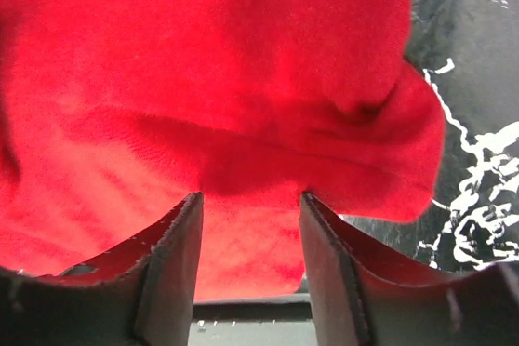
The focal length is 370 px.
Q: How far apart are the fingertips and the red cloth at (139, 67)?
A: ~6.7 cm.
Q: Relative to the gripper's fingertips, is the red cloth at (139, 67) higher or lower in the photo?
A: Higher.
